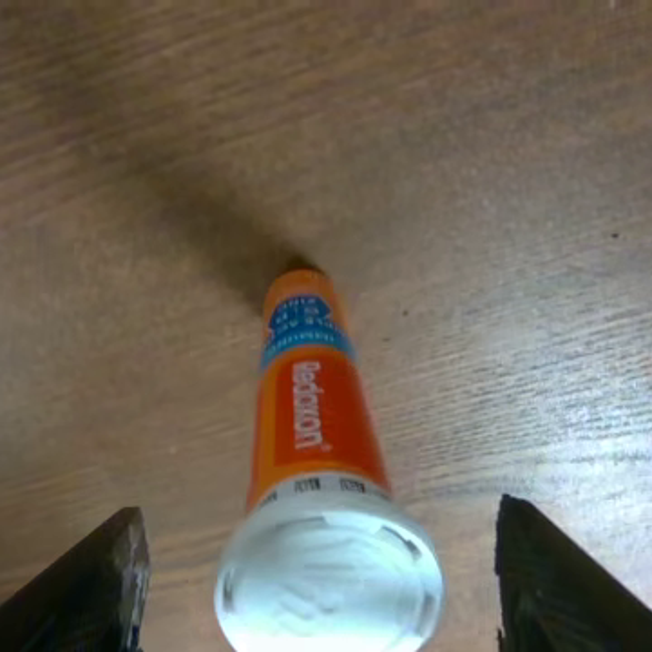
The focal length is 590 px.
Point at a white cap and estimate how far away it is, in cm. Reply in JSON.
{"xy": [330, 587], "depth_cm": 8.5}
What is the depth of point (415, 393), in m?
0.228
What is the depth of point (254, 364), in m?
0.221
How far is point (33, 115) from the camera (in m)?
0.188
